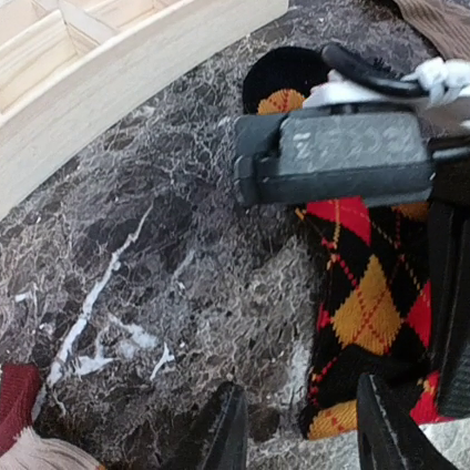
**Question:** Which sideways direction should the gripper take to stay clear of the black argyle sock near x=375, y=304?
**Answer:** left

**Question:** in terms of distance from the camera, is the tan ribbed sock near x=425, y=4 farther or closer than the black argyle sock near x=375, y=304?
**Answer:** farther

**Question:** Should a helper move the tan ribbed sock near x=425, y=4 left or right, as seen here, to put it in line with the gripper?
**Answer:** left

**Question:** Should the black argyle sock near x=375, y=304 go down or up in the frame in order to reach the tan ribbed sock near x=425, y=4?
**Answer:** up

